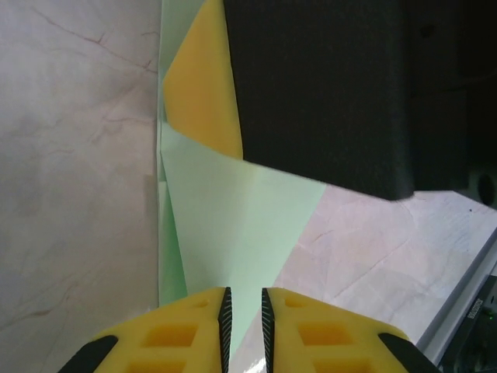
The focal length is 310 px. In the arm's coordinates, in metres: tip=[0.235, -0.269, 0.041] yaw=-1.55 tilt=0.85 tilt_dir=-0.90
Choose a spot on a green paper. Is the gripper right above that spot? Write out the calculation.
Green paper: at (241, 213)
Where the gripper would land: (199, 284)
Gap right in the image ≈ 0.020 m
Gap up in the image ≈ 0.025 m
Image right, in the arm's axes = (cos(yaw), sin(yaw)) = (cos(-1.55), sin(-1.55)) = (0.021, -1.000)
Image up, in the arm's axes = (-sin(yaw), cos(yaw)) = (1.000, 0.021)
Move = gap right * image right + gap up * image up = 0.020 * (0.021, -1.000) + 0.025 * (1.000, 0.021) = (0.025, -0.019) m
Target = tip + move = (0.235, -0.269) + (0.025, -0.019) = (0.260, -0.288) m
Distance to move = sqrt(0.025^2 + (-0.019)^2) = 0.031 m
Lined up (within 0.02 m)? 0.031 >= 0.02, so no
